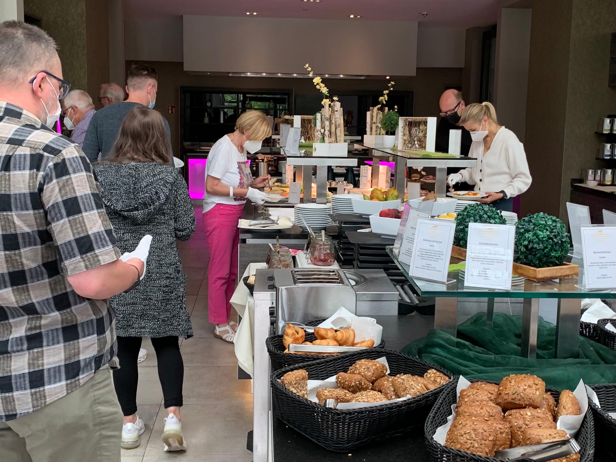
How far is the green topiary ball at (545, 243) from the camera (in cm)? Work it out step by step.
Edge pixels: (514, 240), (569, 240)
Actual span ≈ 14.3 cm
Apparent span = 569 - 514 = 55 px
Focal length ≈ 640 px
Depth = focal length × actual span / apparent span = 640 × 14.3 / 55 = 166.4 cm
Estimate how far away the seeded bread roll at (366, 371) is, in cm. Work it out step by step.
Edge pixels: (354, 363), (383, 375)
Actual span ≈ 8.0 cm
Apparent span = √((383 - 354)² + (375 - 363)²) = 31 px
Depth = focal length × actual span / apparent span = 640 × 8.0 / 31 = 165.2 cm
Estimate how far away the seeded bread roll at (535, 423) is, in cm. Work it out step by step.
Edge pixels: (510, 432), (556, 424)
Actual span ≈ 9.3 cm
Apparent span = √((556 - 510)² + (432 - 424)²) = 47 px
Depth = focal length × actual span / apparent span = 640 × 9.3 / 47 = 126.6 cm
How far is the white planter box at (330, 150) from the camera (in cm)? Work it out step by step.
Edge pixels: (312, 149), (347, 149)
Actual span ≈ 23.2 cm
Apparent span = 347 - 312 = 35 px
Depth = focal length × actual span / apparent span = 640 × 23.2 / 35 = 424.2 cm
